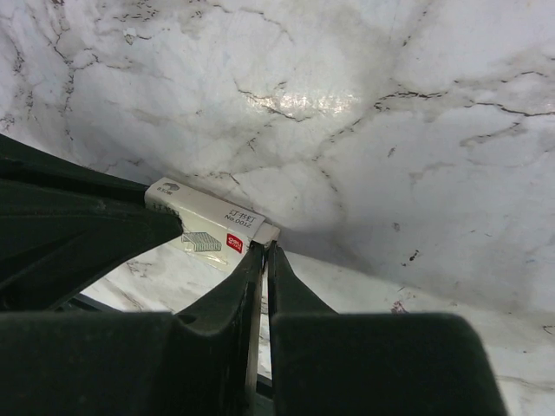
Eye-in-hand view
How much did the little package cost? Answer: I can't tell its price from the photo.
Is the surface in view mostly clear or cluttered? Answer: It is mostly clear.
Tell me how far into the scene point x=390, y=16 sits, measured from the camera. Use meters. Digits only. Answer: 0.089
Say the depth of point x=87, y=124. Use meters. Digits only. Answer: 0.172
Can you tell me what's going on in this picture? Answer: A dark gripper is holding or reaching around a small white box with printed labels, above a white marble-patterned surface with grey veins.
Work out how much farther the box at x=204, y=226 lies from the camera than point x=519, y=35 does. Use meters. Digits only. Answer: 0.073
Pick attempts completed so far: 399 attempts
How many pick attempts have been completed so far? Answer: 399 pick attempts have been completed so far.
